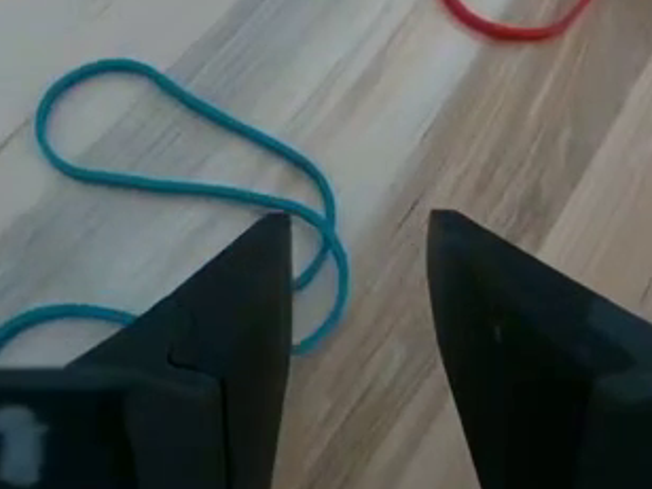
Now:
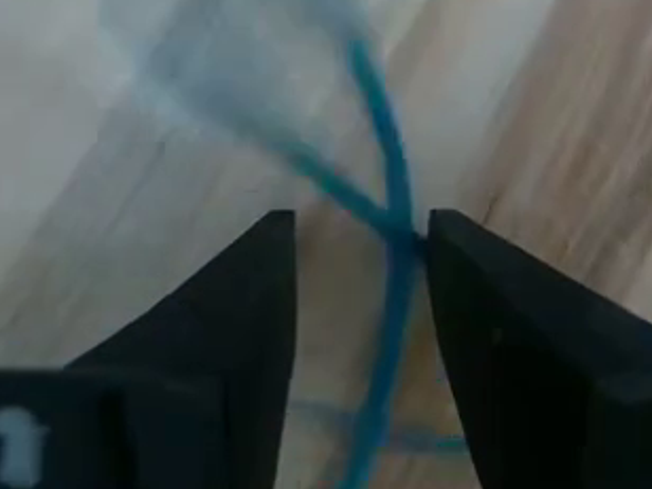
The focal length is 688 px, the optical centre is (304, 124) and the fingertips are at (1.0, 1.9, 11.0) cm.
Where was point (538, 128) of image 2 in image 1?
[452, 155]
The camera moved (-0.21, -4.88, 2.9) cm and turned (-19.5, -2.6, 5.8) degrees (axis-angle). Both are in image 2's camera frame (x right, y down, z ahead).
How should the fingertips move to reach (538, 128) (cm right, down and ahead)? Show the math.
Same point in image 1: (452, 155)
Lens distortion: small
Without the rotation = (452, 155) rotated by (19.5, 2.6, -5.8) degrees = (483, -104)
Parallax in y = -104 - 128 = -232 px
Pixels from centre = -104 - 124 = -228 px
Depth = (focal length * move down - pixels from centre * move ahead) / parallax = (688 * (-4.88) - (-228) * 2.9) / (-232) = (-3357.44 - (-661.2)) / (-232) = -2696.24 / (-232) = 11.6 cm
Right of the camera = (x - centre x) * depth / focal length = (538 - 304) * 11.6 / 688 = 3.9 cm
Down from the camera = (y - centre y) * depth / focal length = (128 - 124) * 11.6 / 688 = 0.1 cm
Offset = (right, down, depth) - fingertips = (3.9, 0.1, 11.6) - (1.0, 1.9, 11.0) = (2.9, -1.8, 0.6) cm
Between the fingers? maybe
